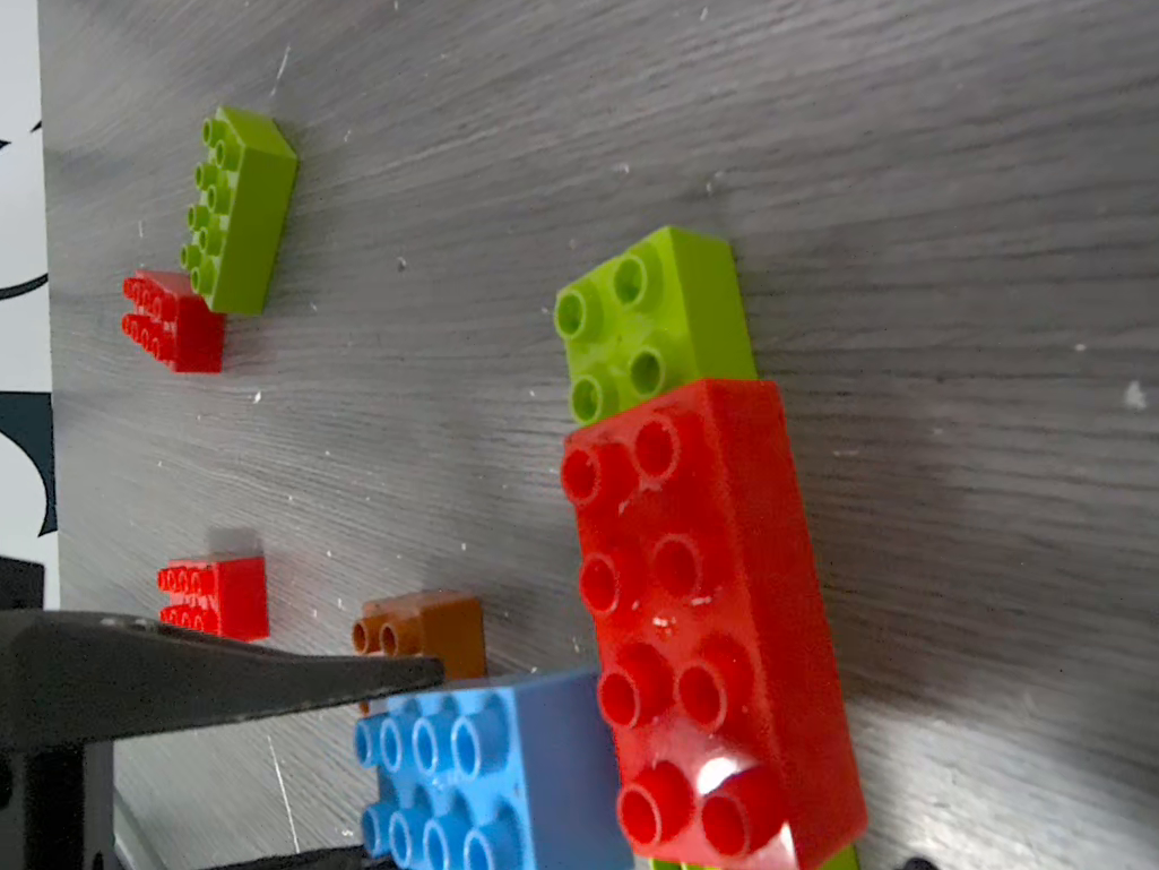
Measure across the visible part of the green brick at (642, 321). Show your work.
Real size ≈ 3.3 cm
Endpoints: (565, 342), (738, 295)
Apparent size = √((738 − 565)² + (342 − 295)²) = 179 px
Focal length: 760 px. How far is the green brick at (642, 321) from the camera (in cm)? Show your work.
Distance = focal length × real size / apparent size = 760 × 3.3 / 179 = 14.0 cm
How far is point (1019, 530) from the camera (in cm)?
11.6
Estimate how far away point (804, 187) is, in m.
0.138
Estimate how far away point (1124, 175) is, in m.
0.104
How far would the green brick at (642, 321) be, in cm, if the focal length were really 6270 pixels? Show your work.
Distance = focal length × real size / apparent size = 6270 × 3.3 / 179 = 115.6 cm
